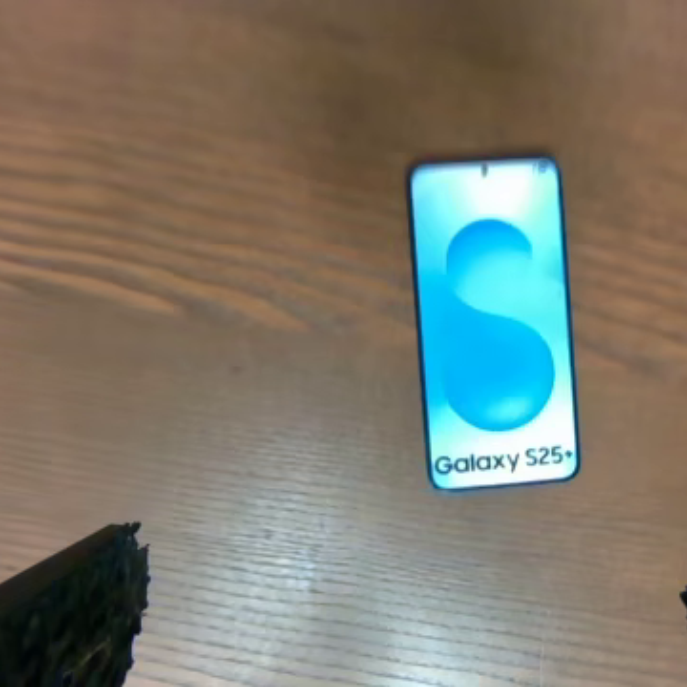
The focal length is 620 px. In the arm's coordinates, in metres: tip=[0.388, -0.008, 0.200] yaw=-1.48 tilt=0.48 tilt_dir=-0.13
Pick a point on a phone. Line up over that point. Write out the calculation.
Phone: pixel (487, 235)
Going straight down, the gripper lands at: (372, 415)
Offset right in the image ~ 0.054 m
Offset up in the image ~ 0.088 m
Image right, in the arm's axes = (cos(yaw), sin(yaw)) = (cos(-1.48), sin(-1.48)) = (0.091, -0.996)
Image up, in the arm's axes = (-sin(yaw), cos(yaw)) = (0.996, 0.091)
Move = offset right * image right + offset up * image up = 0.054 * (0.091, -0.996) + 0.088 * (0.996, 0.091) = (0.093, -0.046) m
Target = tip + move = (0.388, -0.008) + (0.093, -0.046) = (0.481, -0.054) m
Distance to move = sqrt(0.093**2 + (-0.046)**2) = 0.104 m
Lined up before moving (within 0.02 m)? 0.104 >= 0.02, so no
